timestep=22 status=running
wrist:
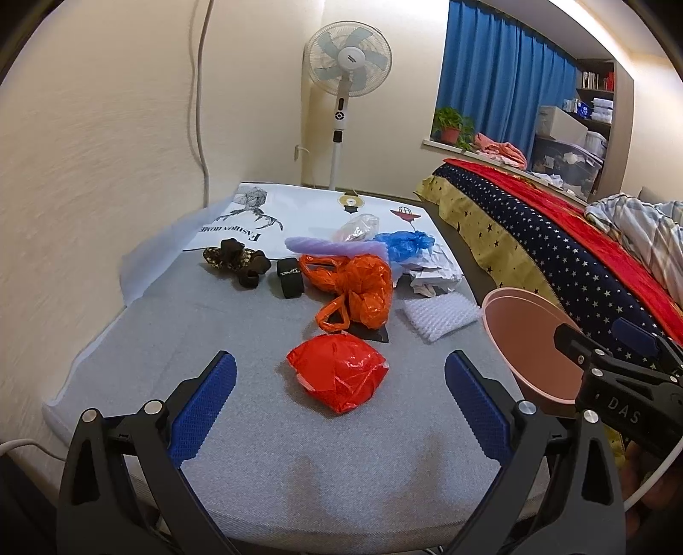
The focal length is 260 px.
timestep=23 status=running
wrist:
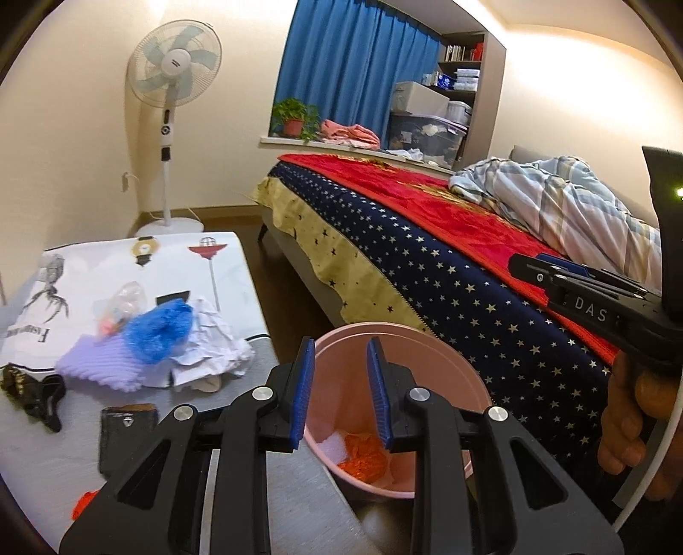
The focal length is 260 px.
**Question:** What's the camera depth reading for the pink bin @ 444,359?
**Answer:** 35.2 cm

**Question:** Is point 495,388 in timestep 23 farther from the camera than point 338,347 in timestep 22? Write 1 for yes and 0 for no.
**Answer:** 1

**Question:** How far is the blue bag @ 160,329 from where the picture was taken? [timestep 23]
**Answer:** 19.7 cm

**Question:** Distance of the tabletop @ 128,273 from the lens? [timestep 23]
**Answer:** 34.4 cm

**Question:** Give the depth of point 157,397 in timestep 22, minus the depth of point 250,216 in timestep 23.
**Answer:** -138.0 cm

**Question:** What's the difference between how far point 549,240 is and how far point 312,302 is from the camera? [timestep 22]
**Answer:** 11.1 cm

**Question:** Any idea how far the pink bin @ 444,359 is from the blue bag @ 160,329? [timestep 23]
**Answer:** 35.9 cm

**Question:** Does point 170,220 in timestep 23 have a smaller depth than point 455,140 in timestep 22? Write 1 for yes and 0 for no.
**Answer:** 1

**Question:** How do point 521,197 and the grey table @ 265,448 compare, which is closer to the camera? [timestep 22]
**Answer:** the grey table @ 265,448

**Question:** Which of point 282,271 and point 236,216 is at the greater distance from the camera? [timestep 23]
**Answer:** point 236,216

